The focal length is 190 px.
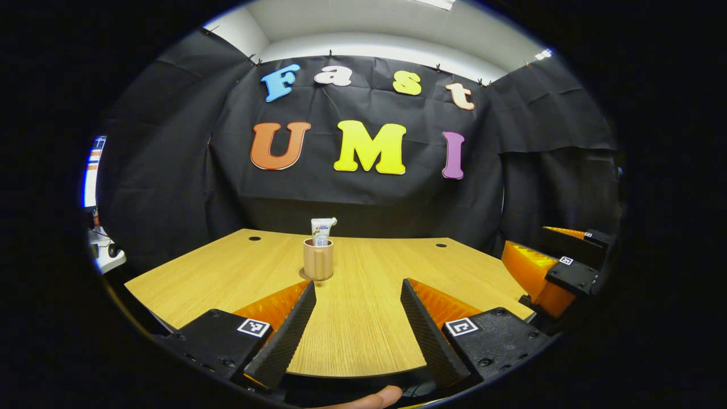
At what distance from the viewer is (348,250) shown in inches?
25.48

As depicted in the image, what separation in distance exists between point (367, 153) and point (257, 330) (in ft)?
2.736

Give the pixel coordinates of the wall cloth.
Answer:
(170, 170)

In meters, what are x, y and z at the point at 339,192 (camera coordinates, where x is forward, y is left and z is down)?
(0.795, 0.094, -0.090)

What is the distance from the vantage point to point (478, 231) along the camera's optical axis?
86.8 centimetres

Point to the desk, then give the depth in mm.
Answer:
(363,335), 226 mm

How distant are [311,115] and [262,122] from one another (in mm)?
254

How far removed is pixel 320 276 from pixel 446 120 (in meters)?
1.050

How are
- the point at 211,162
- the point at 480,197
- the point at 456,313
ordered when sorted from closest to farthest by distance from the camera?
the point at 456,313 < the point at 211,162 < the point at 480,197

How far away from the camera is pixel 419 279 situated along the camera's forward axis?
43.9 centimetres

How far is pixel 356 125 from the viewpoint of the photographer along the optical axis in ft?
2.583

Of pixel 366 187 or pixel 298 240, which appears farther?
pixel 366 187

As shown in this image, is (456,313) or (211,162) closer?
(456,313)

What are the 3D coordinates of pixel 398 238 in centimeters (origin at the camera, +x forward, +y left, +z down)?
(85.2, -18.2, 15.7)

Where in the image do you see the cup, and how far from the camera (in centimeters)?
(317,259), 39.7 centimeters

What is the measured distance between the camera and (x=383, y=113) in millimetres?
803

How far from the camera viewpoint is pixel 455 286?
387mm

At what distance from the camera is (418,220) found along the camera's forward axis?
2.874ft

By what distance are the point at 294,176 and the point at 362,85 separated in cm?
68.4

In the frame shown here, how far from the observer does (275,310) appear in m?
0.091

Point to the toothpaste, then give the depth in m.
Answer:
[321,232], 0.406 m
